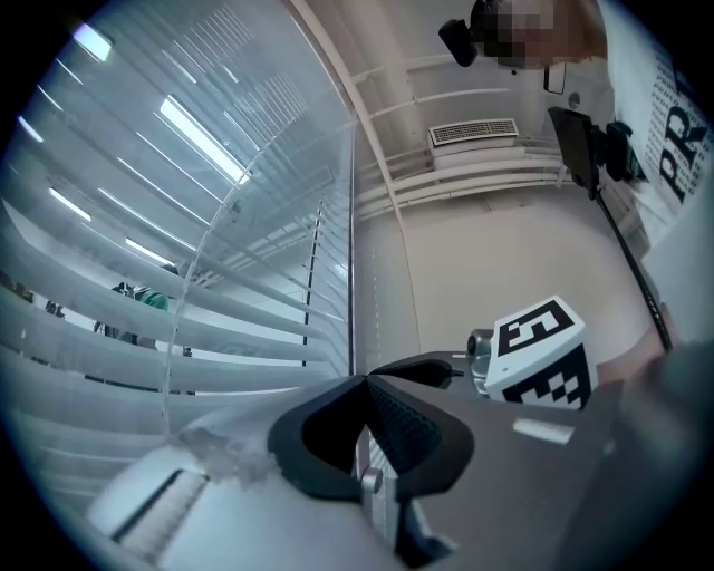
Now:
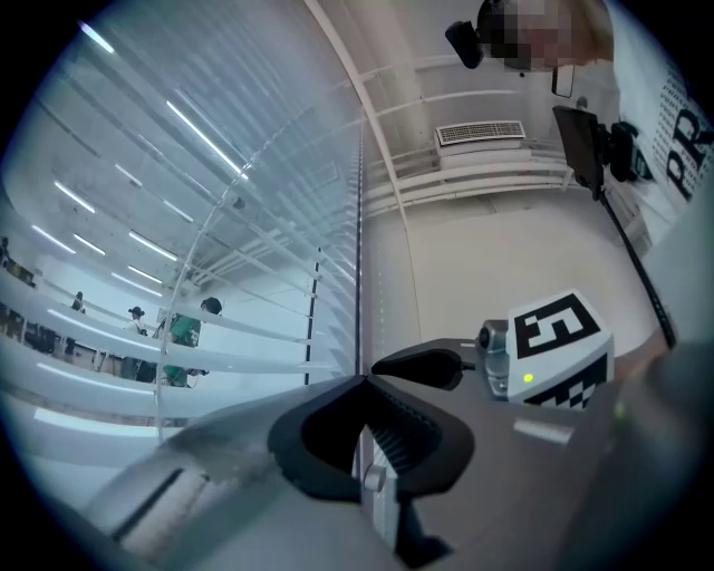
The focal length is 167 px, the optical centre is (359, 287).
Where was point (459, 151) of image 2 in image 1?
[452, 150]
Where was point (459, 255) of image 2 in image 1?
[455, 255]
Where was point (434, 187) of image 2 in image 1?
[429, 188]
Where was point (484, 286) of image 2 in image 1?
[482, 284]
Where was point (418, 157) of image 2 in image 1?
[412, 158]
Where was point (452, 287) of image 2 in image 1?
[449, 287]
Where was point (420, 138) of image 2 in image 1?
[413, 139]
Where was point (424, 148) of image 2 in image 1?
[418, 149]
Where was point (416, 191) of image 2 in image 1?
[411, 192]
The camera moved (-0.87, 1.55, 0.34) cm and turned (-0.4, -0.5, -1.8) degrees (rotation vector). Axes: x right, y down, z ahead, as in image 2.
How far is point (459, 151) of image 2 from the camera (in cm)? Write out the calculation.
Match in image 1: (452, 150)
Lens distortion: too large to triangulate
Depth by eye ≈ 125.8 cm
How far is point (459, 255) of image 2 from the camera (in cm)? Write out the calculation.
Match in image 1: (455, 255)
Lens distortion: too large to triangulate
Depth by eye ≈ 161.8 cm
